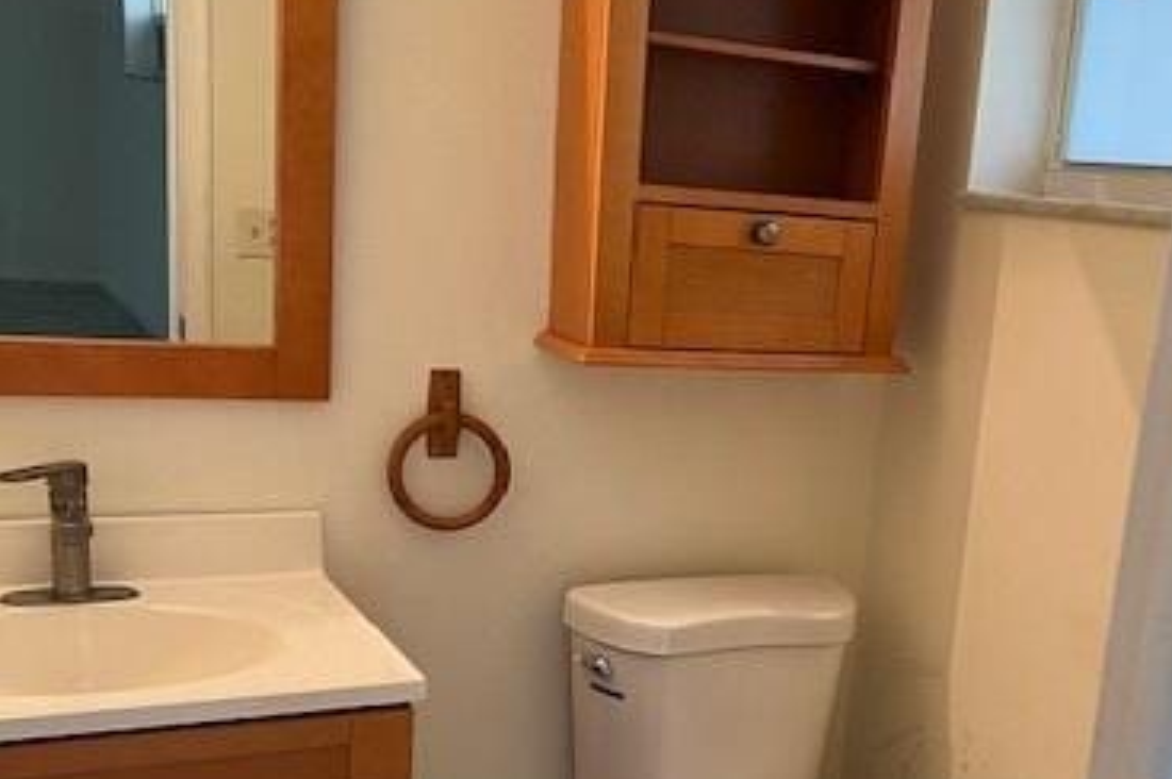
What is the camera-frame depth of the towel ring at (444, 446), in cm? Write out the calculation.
Edge pixels: (448, 368), (448, 534)
Physical size across the view ≈ 23.8 cm
Apparent size = 534 - 368 = 166 px
Focal length ≈ 1540 px
Depth = focal length × physical size / apparent size = 1540 × 23.8 / 166 = 220.8 cm
